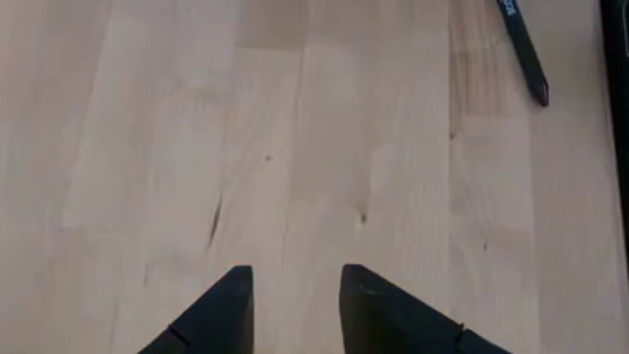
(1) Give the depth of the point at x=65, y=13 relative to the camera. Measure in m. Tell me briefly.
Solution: The estimated depth of the point at x=65, y=13 from the camera is 0.352 m.
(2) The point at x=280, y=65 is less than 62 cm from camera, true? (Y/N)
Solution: Y
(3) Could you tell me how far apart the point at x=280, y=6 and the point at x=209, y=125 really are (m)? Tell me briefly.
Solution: The straight-line distance between the point at x=280, y=6 and the point at x=209, y=125 is 0.101 m.
